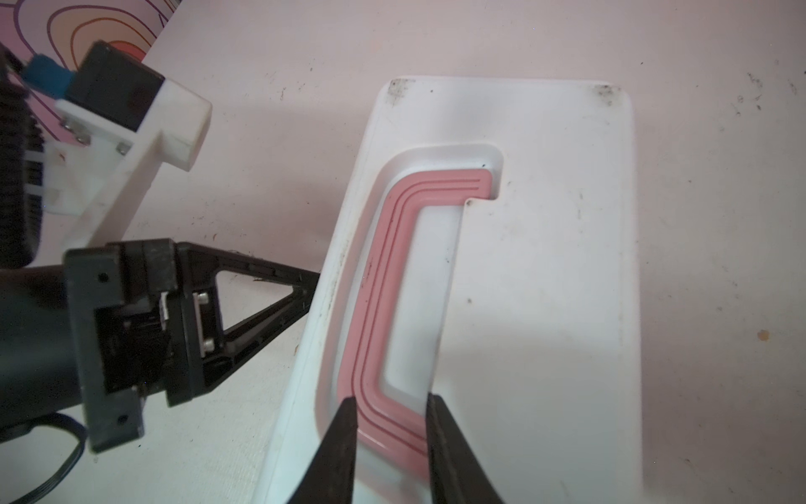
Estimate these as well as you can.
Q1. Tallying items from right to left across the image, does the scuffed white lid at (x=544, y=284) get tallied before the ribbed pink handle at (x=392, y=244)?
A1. yes

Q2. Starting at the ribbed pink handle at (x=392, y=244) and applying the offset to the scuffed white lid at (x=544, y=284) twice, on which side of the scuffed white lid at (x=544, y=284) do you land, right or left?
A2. right

